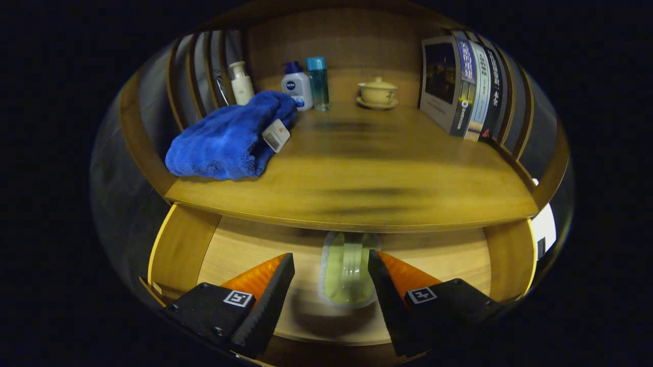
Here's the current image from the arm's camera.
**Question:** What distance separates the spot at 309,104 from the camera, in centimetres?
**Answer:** 30.1 cm

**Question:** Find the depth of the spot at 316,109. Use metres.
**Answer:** 0.312 m

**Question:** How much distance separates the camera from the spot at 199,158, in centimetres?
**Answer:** 13.2 cm

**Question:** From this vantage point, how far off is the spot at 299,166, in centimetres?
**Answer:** 17.0 cm

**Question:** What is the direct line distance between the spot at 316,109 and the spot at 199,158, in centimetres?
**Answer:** 26.1 cm

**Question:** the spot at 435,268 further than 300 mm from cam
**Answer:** no

